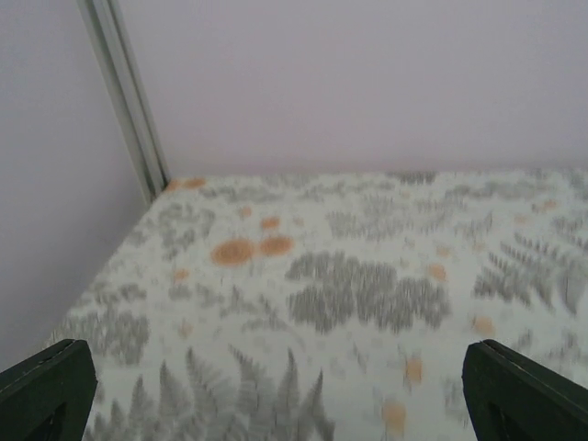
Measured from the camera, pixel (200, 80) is 44.6 cm away.
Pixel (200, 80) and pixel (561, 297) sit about 39.8 cm from each other.
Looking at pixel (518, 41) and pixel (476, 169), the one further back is pixel (476, 169).
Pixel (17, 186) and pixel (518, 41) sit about 46.9 cm from each other.
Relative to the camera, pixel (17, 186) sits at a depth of 32.3 cm.
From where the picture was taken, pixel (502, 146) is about 44.3 cm away.
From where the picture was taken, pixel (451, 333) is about 27.5 cm away.
